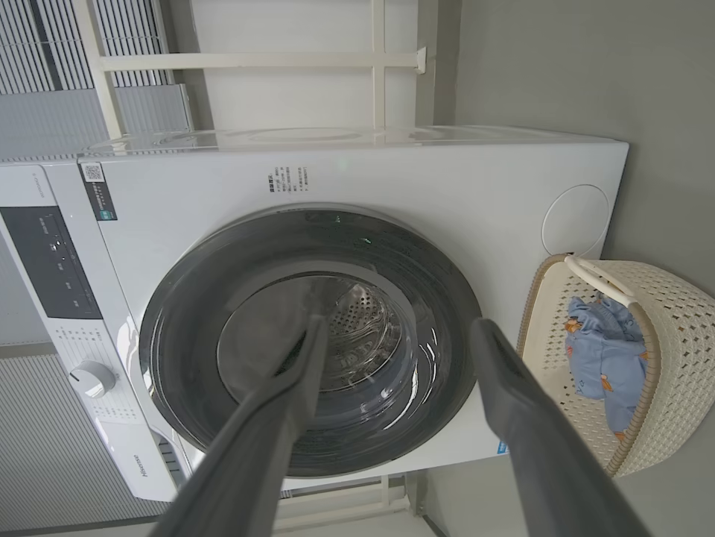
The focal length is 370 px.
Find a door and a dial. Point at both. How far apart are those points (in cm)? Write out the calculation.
Door: pixel (187, 359), depth ≈ 46.8 cm
Dial: pixel (91, 379), depth ≈ 47.7 cm
Gap in the image plane ≈ 14.0 cm
Depth gap = 47.7 − 46.8 = 0.9 cm
Total distance = √(gap in the image plane² + depth gap²) = √(14.0² + 0.9²) = 14.0 cm
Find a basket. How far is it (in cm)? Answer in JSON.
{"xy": [693, 350], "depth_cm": 34.5}
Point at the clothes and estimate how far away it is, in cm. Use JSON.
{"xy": [604, 365], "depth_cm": 42.2}
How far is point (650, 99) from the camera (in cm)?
45.4
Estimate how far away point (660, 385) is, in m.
0.342
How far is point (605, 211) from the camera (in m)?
0.502
